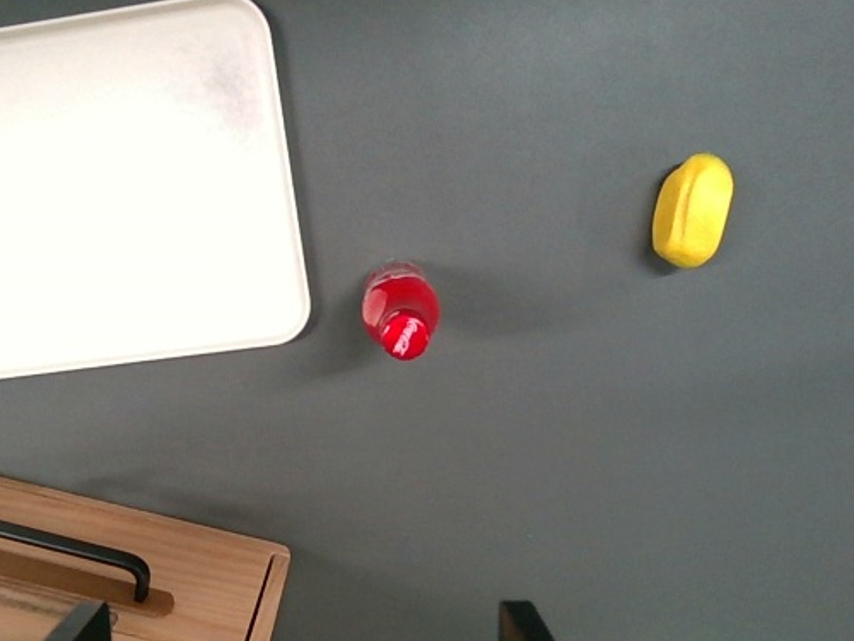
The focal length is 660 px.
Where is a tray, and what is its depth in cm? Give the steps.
Position in the image: (60, 195)
Opposite edges: (26, 25), (77, 368)
Apparent size = √((77 - 26)² + (368 - 25)²) = 347 px
Physical size ≈ 26.9 cm
Distance from the camera = focal length × physical size / apparent size = 660 × 26.9 / 347 = 51.2 cm
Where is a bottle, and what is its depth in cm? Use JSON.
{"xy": [402, 310], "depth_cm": 38.0}
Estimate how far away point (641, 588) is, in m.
0.61
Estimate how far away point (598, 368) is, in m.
0.55
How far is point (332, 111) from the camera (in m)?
0.50
